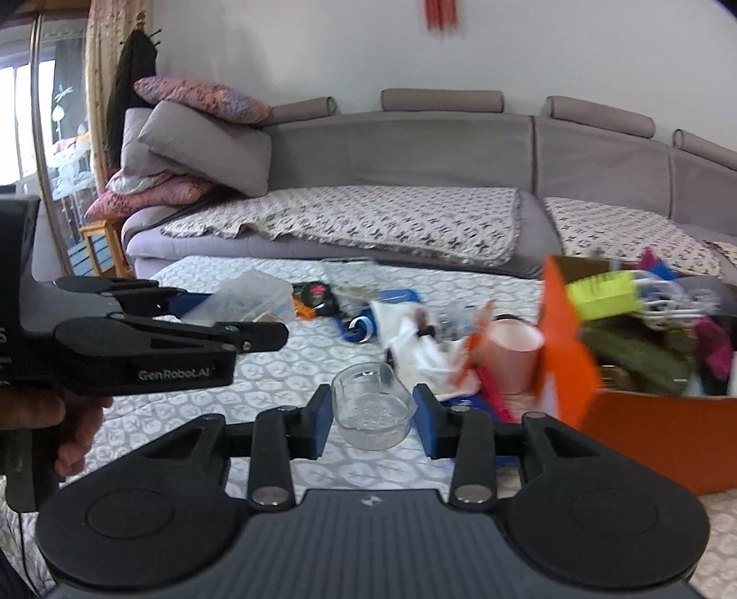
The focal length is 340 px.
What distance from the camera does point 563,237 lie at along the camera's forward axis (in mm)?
882

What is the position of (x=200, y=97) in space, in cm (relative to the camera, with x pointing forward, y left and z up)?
(111.4, 77.3, 96.0)

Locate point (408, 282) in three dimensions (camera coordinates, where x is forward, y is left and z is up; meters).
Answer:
(0.492, -0.041, 0.053)

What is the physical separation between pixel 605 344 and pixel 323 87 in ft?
5.904

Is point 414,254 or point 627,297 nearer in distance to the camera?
point 627,297

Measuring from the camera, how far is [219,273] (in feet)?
1.863

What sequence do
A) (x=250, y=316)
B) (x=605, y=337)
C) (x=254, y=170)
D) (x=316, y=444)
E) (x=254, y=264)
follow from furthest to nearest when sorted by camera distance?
(x=254, y=170) > (x=254, y=264) > (x=250, y=316) > (x=605, y=337) > (x=316, y=444)

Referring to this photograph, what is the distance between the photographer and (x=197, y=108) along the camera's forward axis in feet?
3.776

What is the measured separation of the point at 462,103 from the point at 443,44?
335 millimetres

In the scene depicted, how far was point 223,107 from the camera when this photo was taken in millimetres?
1154

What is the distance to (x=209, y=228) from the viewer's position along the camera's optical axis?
1.069m

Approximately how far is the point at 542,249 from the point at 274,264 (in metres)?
0.672

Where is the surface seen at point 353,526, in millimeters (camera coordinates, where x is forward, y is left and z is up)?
(50, 4, -34)

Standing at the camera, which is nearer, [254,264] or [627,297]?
[627,297]

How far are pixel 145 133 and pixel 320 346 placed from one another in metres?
1.312

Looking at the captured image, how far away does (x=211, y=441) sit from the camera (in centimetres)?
7.4

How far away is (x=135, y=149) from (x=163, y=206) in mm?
296

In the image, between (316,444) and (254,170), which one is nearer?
(316,444)

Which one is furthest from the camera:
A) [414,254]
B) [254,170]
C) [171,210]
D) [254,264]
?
[254,170]

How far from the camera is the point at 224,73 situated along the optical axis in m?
1.487

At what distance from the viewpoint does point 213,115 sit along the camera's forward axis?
1.214 m

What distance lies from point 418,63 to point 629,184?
1138mm

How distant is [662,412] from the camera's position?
0.436ft
